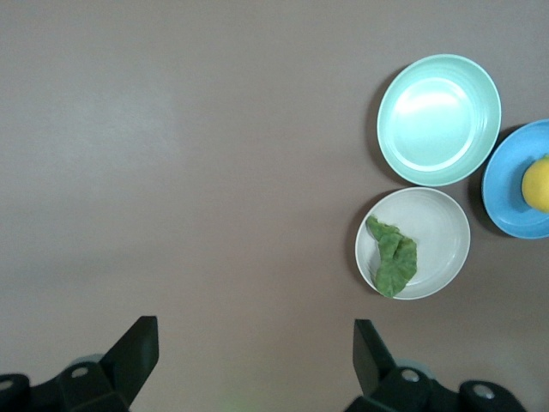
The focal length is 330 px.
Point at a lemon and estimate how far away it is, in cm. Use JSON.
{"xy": [536, 176], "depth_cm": 51.8}
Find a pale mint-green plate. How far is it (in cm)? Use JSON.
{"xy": [439, 116], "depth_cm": 52.6}
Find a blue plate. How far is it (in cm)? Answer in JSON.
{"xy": [525, 146], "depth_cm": 54.7}
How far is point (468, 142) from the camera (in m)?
0.536
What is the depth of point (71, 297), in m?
0.569
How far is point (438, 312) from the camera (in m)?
0.615
